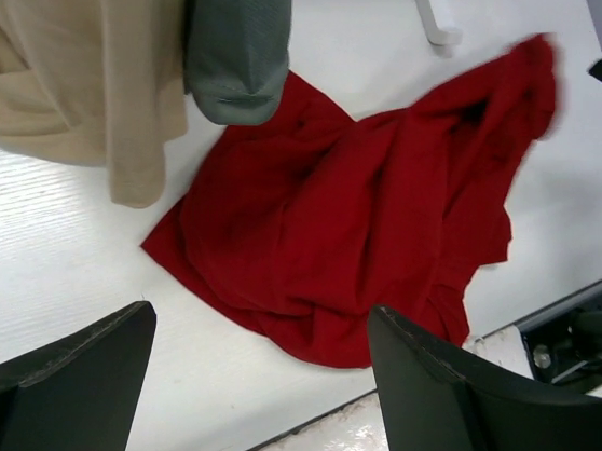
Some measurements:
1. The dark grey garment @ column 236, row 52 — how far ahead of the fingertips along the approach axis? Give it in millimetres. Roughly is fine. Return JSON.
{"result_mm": 84}
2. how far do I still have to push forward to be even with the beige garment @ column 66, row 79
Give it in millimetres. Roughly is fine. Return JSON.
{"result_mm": 155}
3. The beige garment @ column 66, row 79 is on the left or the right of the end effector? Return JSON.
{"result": "left"}
